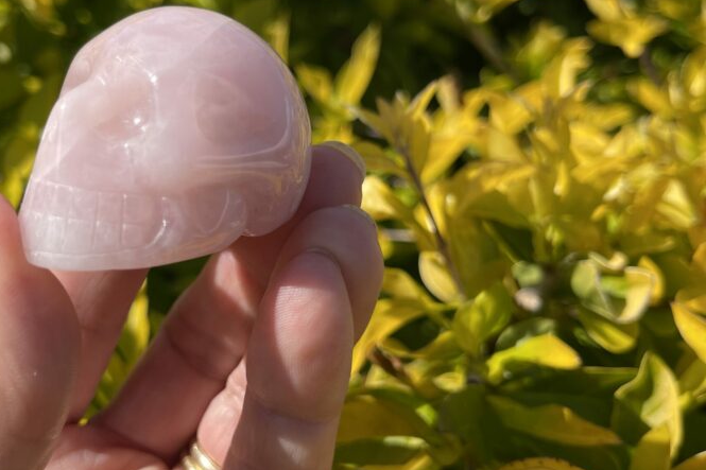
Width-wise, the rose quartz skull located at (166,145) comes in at 1.4 inches.
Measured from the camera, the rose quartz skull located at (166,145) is 7.7 inches away.
